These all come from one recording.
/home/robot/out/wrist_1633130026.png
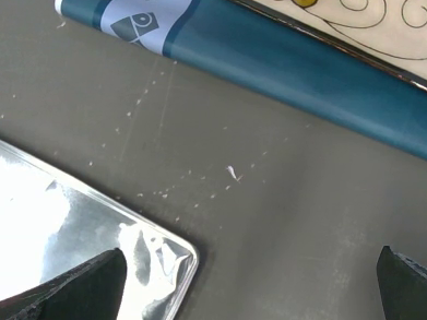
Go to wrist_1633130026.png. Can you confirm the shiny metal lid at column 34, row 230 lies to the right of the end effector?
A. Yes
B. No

B

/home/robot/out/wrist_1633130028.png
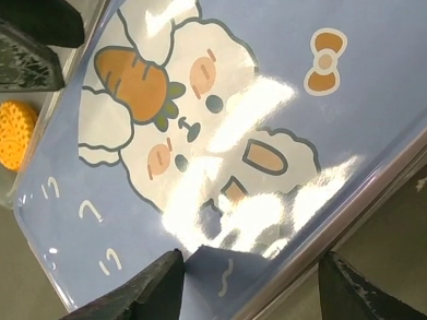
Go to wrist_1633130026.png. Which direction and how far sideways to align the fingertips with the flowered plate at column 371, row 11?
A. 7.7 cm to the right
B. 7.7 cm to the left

A

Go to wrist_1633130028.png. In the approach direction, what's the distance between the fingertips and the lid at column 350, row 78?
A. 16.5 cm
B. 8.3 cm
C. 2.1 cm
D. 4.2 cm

C

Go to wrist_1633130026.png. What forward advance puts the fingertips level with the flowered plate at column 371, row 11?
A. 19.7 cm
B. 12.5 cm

A

